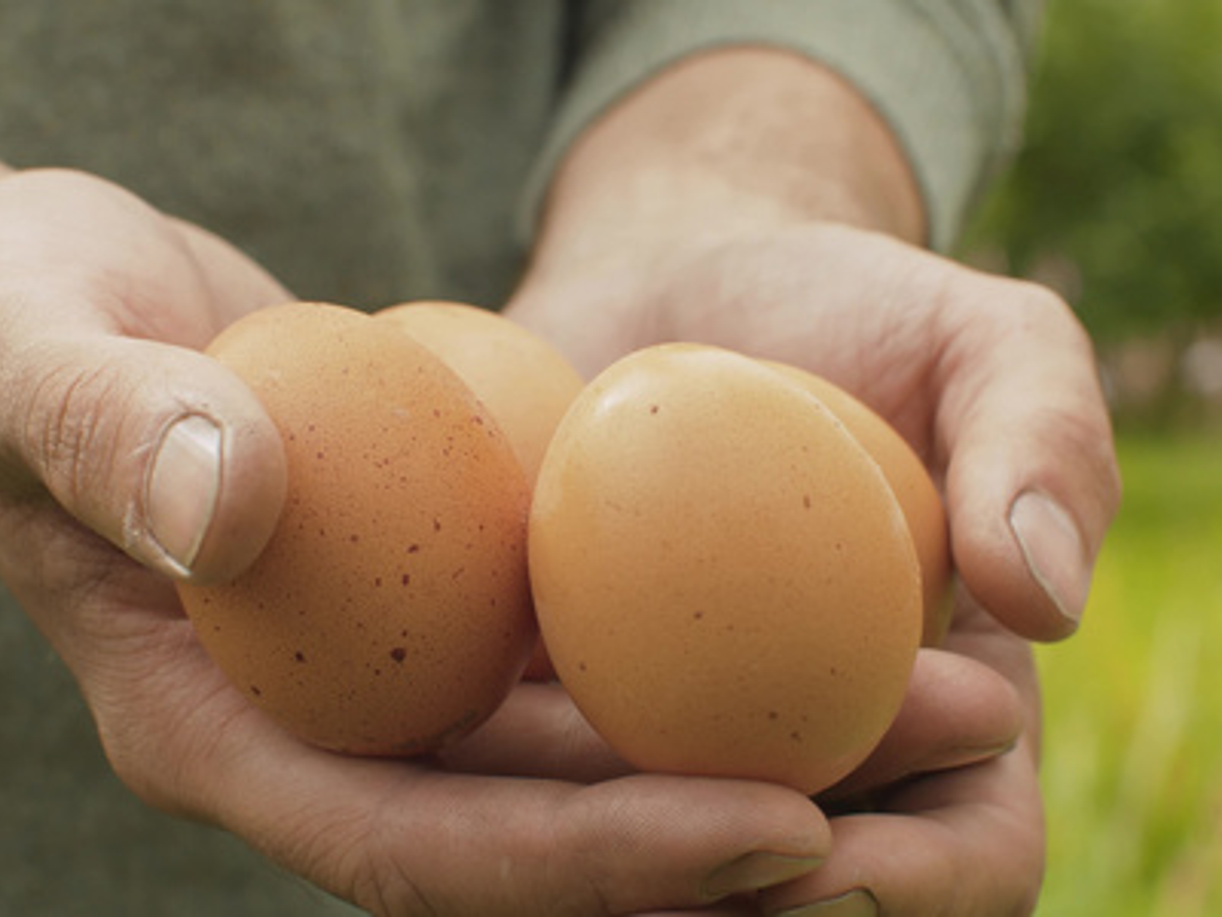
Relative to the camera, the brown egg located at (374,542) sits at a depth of 27.7 cm.
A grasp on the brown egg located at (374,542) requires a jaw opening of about 4.2 cm.
